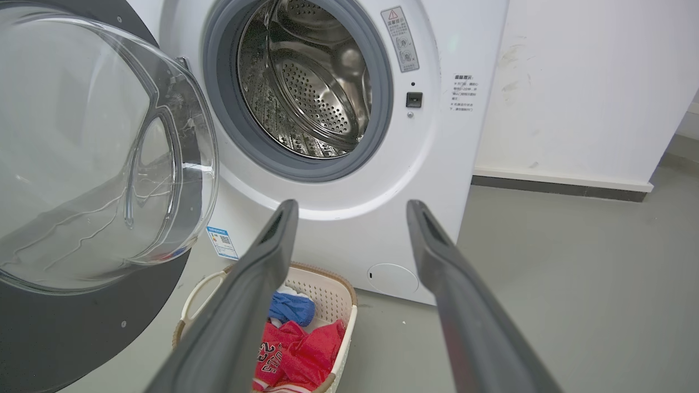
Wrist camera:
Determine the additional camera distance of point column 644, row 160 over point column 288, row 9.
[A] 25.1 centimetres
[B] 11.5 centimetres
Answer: [B]
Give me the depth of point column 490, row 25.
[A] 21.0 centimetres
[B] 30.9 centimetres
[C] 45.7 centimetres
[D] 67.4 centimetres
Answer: [B]
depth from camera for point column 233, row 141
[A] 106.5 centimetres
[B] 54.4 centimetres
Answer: [B]
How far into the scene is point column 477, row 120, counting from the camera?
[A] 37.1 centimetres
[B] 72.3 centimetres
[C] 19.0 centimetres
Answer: [A]
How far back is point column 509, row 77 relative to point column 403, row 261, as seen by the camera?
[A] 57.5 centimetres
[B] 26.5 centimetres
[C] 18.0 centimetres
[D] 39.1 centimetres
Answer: [B]
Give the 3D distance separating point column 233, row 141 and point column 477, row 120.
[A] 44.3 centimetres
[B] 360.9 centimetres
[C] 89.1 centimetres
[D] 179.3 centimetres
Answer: [A]
